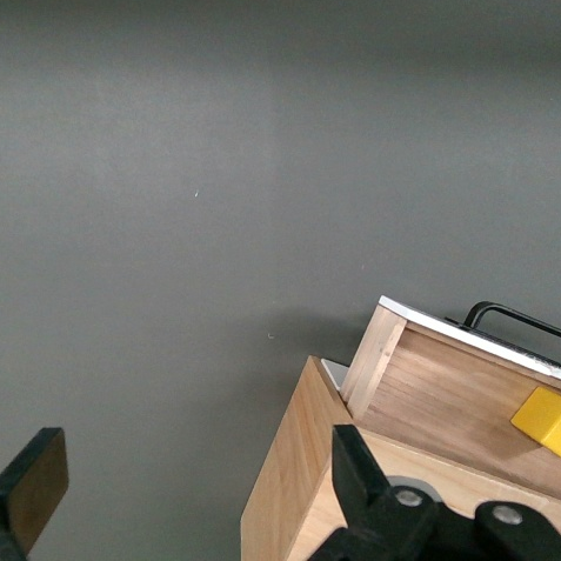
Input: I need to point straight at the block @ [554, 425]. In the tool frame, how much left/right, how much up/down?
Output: Right 12.6 inches and down 3.8 inches.
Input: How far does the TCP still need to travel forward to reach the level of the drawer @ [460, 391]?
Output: Approx. 11.8 inches.
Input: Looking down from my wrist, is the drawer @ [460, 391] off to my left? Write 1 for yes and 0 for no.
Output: 0
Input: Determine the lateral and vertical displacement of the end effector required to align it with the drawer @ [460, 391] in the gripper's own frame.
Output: Right 9.8 inches and down 3.0 inches.
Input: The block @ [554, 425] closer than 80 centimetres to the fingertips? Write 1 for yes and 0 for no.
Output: 1
